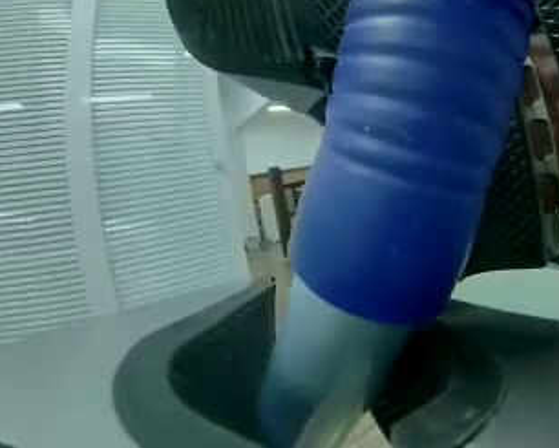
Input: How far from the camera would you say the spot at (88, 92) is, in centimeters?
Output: around 74.4 centimeters
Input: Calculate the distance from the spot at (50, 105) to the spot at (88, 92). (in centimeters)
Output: around 13.4 centimeters
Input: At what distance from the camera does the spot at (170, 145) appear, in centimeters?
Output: around 89.6 centimeters
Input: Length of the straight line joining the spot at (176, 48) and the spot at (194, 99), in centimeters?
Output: around 21.9 centimeters
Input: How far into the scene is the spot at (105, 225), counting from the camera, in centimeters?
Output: around 82.1 centimeters
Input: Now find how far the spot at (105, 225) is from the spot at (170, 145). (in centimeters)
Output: around 34.1 centimeters
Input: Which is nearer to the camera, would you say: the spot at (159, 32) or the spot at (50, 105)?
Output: the spot at (50, 105)
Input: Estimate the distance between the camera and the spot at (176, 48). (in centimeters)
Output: around 85.9 centimeters
